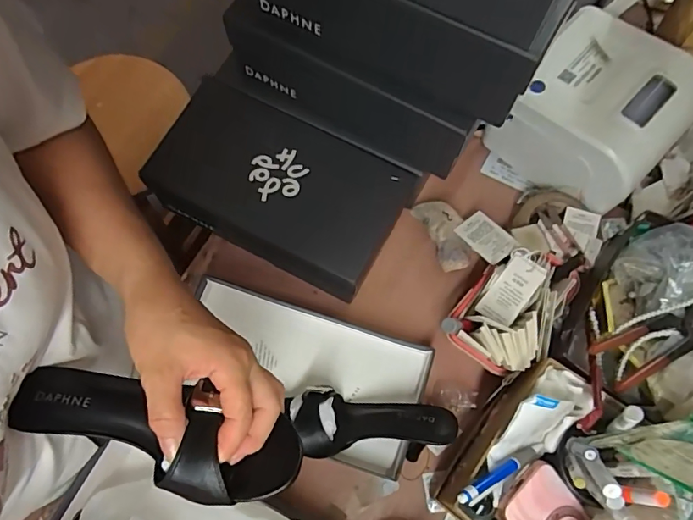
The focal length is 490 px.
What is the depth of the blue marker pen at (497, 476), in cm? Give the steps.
Edge pixels: (458, 503), (534, 450)
True size across the view: about 9.1 cm
Size in pixels = sqrt((534 - 458)^2 + (503 - 450)^2) = 93 px
Distance from the camera = focal length * true size / size in pixels = 490 * 9.1 / 93 = 47.9 cm
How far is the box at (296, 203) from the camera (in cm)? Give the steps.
Edge pixels: (169, 129), (385, 242)
True size across the view: about 30.9 cm
Size in pixels = sqrt((385 - 169)^2 + (242 - 129)^2) = 244 px
Distance from the camera = focal length * true size / size in pixels = 490 * 30.9 / 244 = 62.1 cm
